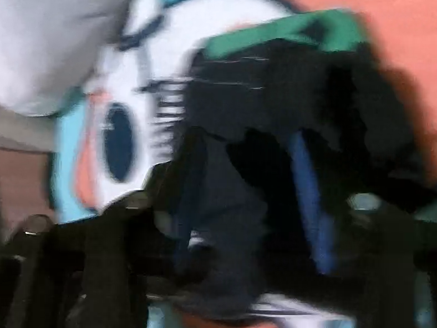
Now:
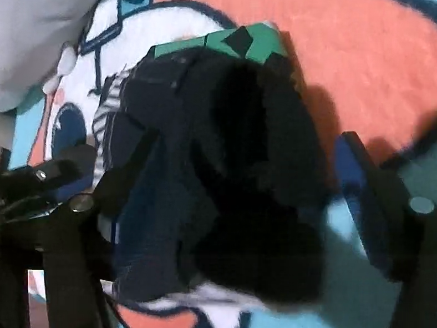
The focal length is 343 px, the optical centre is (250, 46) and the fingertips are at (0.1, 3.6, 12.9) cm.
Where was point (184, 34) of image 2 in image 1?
[241, 21]
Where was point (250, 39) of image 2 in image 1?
[330, 25]
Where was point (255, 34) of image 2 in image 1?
[335, 19]
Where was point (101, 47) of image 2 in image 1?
[144, 41]
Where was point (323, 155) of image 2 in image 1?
[416, 147]
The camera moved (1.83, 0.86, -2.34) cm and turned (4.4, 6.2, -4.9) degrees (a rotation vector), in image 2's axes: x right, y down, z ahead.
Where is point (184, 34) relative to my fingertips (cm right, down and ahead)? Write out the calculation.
Same point in image 1: (241, 21)
Lens distortion: small
Without the rotation = (241, 21) rotated by (-4.4, -6.2, 4.9) degrees = (205, 45)
Shift in x = 205 - 184 = 21 px
Pixels from centre = 205 - 250 = -45 px
Depth = (focal length * move right - pixels from centre * move ahead) / shift = (343 * 1.83 - (-45) * (-2.34)) / 21 = (627.69 - 105.3) / 21 = 522.39 / 21 = 24.9 cm
Right of the camera = (x - centre x) * depth / focal length = (184 - 250) * 24.9 / 343 = -4.8 cm
Down from the camera = (y - centre y) * depth / focal length = (34 - 46) * 24.9 / 343 = -0.9 cm
Offset = (right, down, depth) - fingertips = (-4.8, -0.9, 24.9) - (0.1, 3.6, 12.9) = (-4.9, -4.5, 12.0) cm
If I closed now, would that point be between the fingertips? no
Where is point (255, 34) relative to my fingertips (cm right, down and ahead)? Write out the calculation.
Same point in image 1: (335, 19)
Lens distortion: small
Without the rotation = (335, 19) rotated by (-4.4, -6.2, 4.9) degrees = (297, 51)
Shift in x = 297 - 255 = 42 px
Pixels from centre = 297 - 250 = 47 px
Depth = (focal length * move right - pixels from centre * move ahead) / shift = (343 * 1.83 - 47 * (-2.34)) / 42 = (627.69 - (-109.98)) / 42 = 737.67 / 42 = 17.6 cm
Right of the camera = (x - centre x) * depth / focal length = (255 - 250) * 17.6 / 343 = 0.3 cm
Down from the camera = (y - centre y) * depth / focal length = (34 - 46) * 17.6 / 343 = -0.6 cm
Offset = (right, down, depth) - fingertips = (0.3, -0.6, 17.6) - (0.1, 3.6, 12.9) = (0.2, -4.2, 4.7) cm
If I closed now, would that point be between the fingertips? no
